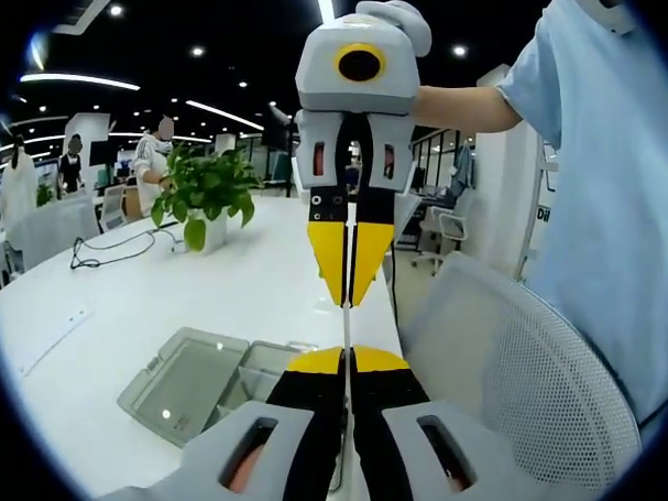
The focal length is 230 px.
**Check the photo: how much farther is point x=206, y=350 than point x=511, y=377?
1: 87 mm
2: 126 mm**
1: 87 mm

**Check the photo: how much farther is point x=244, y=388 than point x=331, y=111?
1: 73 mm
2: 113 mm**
1: 73 mm

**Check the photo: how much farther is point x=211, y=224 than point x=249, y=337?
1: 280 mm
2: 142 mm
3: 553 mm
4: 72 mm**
1: 280 mm

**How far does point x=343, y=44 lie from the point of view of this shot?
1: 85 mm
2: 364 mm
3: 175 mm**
1: 85 mm

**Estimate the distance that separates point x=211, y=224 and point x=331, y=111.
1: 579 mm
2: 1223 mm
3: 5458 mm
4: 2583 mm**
1: 579 mm

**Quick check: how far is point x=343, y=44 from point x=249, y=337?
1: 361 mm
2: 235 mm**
1: 361 mm

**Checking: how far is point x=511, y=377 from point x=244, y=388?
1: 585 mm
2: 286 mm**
2: 286 mm

